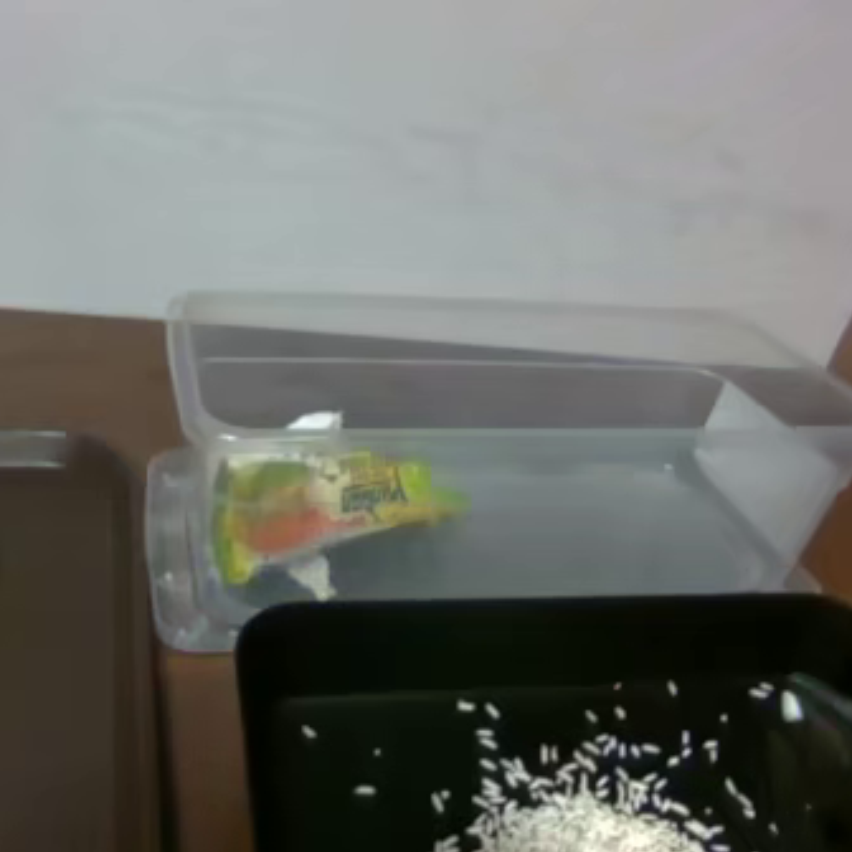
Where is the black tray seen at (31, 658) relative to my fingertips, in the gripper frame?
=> 119 mm left, 129 mm down, 178 mm forward
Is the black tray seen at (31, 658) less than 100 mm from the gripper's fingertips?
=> nope
